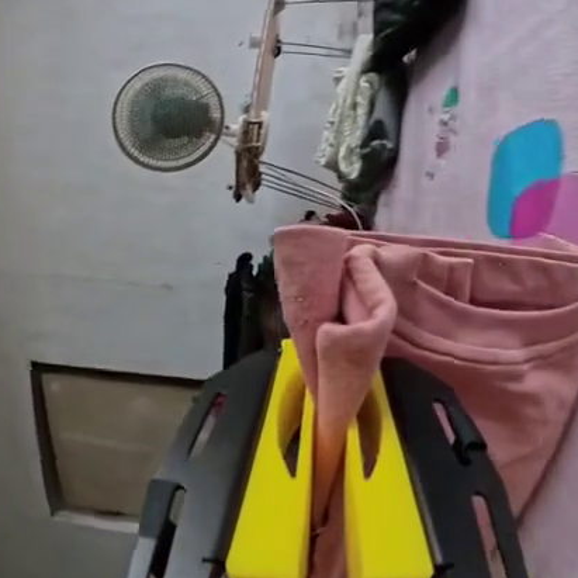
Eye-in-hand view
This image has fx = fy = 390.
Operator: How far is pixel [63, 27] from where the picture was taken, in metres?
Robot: around 1.651 metres
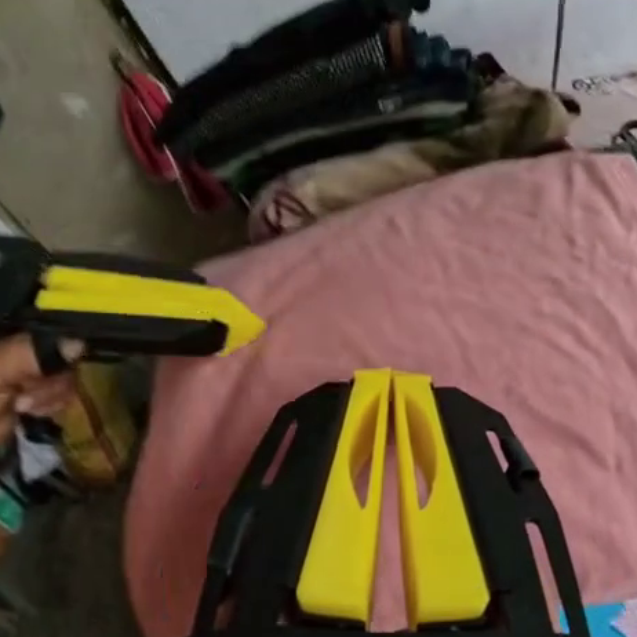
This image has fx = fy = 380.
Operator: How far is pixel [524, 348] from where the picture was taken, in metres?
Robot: around 0.215 metres
